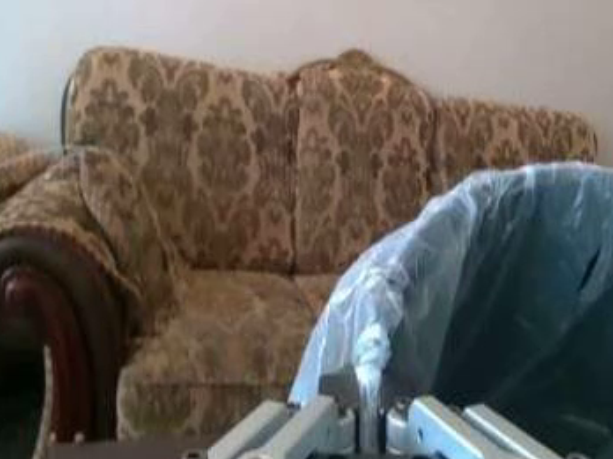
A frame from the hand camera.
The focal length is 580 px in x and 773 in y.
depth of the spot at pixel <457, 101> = 2.26 m
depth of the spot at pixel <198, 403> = 1.39 m
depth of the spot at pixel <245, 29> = 2.24 m
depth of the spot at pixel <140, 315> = 1.47 m
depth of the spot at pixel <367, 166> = 2.11 m
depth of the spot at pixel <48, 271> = 1.31 m
